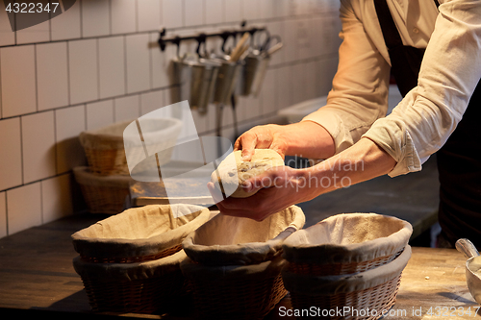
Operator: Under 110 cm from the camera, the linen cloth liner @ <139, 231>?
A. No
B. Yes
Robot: A. No
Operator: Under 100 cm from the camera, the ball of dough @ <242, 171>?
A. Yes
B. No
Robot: B. No
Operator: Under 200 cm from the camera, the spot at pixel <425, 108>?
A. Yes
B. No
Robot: A. Yes
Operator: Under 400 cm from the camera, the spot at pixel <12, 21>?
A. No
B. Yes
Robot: B. Yes
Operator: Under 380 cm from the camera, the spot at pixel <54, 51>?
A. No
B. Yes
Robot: B. Yes
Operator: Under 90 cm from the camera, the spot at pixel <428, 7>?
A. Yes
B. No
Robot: B. No
